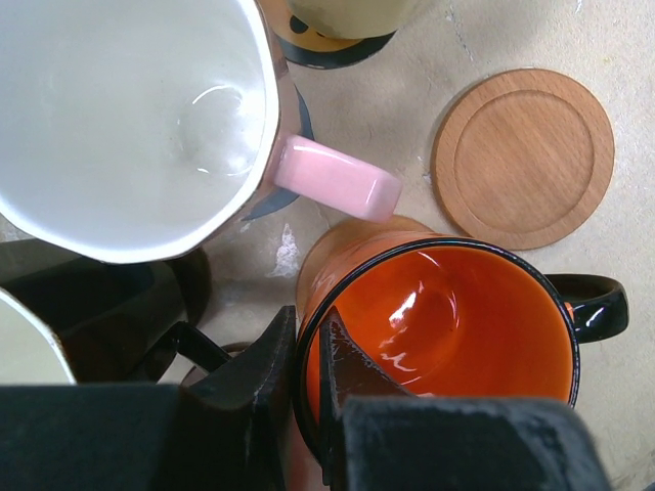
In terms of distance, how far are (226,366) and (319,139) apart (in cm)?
14.4

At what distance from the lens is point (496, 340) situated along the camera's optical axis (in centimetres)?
16.2

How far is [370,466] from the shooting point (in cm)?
2.9

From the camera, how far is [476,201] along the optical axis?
202 millimetres

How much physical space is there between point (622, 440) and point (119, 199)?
0.290 metres

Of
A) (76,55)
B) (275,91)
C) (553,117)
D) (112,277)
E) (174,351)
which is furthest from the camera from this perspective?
(553,117)

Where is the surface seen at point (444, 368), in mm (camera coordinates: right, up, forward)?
(52, -56, 186)

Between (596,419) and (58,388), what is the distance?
0.278 metres

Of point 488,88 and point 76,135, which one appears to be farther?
point 488,88

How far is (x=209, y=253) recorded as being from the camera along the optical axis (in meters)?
0.217

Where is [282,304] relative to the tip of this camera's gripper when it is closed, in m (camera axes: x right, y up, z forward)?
(-0.019, -0.006, 0.072)

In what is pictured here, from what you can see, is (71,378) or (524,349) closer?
(71,378)

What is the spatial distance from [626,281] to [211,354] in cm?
22.2

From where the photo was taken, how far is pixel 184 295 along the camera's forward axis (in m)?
0.195

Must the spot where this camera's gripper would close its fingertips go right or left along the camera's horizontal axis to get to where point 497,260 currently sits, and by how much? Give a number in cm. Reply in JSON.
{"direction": "right", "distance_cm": 6.3}

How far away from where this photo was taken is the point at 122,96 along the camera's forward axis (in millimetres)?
149

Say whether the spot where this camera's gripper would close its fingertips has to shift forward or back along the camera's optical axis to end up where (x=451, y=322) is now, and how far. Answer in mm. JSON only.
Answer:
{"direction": "forward", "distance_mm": 44}

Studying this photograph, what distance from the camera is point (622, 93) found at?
7.75 inches

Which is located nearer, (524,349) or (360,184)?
(360,184)

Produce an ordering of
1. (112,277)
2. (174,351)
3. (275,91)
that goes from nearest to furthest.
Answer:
(275,91) < (112,277) < (174,351)

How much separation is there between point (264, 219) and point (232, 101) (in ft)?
0.198

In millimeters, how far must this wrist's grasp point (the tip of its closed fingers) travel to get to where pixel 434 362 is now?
78

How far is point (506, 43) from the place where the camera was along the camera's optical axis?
194mm

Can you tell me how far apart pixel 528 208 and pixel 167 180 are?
0.175m

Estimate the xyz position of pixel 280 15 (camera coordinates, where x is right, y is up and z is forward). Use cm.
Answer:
(-2.5, 11.5, 19.4)

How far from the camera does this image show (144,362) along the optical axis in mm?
145

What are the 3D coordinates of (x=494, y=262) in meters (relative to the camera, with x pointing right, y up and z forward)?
(0.056, -0.005, 0.136)
